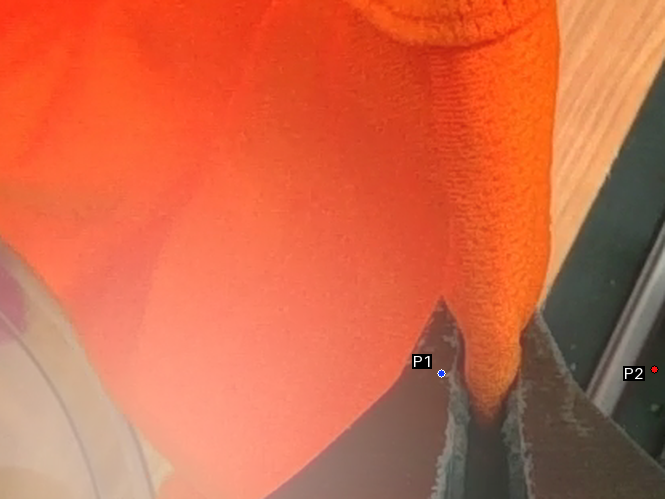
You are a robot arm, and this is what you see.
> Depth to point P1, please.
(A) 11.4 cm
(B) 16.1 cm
A
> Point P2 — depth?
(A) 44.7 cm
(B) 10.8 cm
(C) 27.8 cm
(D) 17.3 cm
A
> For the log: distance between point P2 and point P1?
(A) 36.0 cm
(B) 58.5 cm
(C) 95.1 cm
A
